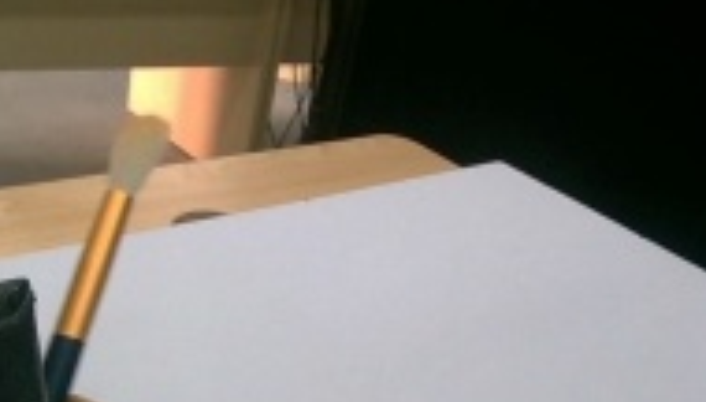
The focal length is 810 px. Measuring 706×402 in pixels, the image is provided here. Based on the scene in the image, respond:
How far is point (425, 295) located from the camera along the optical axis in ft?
1.342

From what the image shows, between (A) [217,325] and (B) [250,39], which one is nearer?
(A) [217,325]

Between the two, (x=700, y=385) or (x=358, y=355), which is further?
(x=700, y=385)

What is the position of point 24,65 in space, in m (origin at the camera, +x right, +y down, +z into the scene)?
(-0.616, -0.250, 1.555)

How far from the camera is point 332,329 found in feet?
1.191

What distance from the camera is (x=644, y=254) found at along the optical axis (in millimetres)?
510

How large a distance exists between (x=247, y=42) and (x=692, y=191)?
1067 millimetres

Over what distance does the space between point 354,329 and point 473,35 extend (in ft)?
3.634

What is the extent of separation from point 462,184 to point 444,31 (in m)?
0.937

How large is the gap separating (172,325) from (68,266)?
6.2 cm

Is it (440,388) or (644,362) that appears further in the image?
(644,362)

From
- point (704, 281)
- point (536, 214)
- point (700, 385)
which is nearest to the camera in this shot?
point (700, 385)

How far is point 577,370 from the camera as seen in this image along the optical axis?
1.236 ft

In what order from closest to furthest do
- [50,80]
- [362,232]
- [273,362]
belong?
[273,362], [362,232], [50,80]

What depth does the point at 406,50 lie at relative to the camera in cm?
149.8

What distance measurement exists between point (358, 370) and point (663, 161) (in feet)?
3.239

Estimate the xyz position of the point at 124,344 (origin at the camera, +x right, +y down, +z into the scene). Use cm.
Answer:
(-9.2, 5.8, 32.1)

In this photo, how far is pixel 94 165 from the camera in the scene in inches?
78.66

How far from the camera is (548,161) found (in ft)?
4.413

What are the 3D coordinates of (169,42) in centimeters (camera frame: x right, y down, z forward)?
(-38.4, -32.5, 174.0)

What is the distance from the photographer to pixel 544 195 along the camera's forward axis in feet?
1.849

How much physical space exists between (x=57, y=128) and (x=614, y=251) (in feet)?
6.177

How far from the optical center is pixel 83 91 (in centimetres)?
238.9
